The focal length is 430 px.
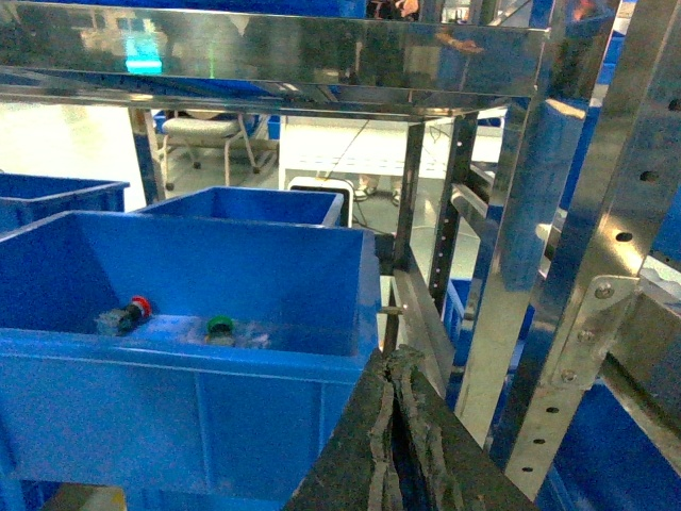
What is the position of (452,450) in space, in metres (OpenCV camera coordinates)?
(0.017, 0.030, 0.068)

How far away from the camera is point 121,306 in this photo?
69.9 centimetres

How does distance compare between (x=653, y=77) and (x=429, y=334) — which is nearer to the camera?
(x=653, y=77)

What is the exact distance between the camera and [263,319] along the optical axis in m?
0.692

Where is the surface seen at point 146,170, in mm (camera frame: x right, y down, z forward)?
(-492, -226, 1026)

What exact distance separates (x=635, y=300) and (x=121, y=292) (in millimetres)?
697

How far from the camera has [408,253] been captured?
42.31 inches

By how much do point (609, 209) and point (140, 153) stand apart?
1.000 m

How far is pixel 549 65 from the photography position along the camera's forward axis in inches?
10.28

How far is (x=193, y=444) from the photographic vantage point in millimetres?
364

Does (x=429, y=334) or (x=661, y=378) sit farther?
(x=429, y=334)

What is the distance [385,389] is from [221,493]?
378 millimetres

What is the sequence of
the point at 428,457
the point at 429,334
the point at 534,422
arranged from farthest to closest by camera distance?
the point at 429,334 → the point at 534,422 → the point at 428,457

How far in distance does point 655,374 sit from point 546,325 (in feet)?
0.299

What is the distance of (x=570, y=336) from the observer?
39.0 centimetres

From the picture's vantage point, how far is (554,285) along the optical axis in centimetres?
39.1

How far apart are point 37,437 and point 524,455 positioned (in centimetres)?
48.7

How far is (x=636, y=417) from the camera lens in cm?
35.7

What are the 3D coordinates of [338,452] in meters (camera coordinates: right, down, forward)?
(-0.002, 0.030, 0.067)

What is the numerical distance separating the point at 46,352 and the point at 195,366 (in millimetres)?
116

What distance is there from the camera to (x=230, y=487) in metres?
0.384

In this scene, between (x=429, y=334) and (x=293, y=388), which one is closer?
(x=293, y=388)

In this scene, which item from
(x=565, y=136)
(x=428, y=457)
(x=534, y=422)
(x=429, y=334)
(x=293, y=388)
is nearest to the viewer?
(x=428, y=457)
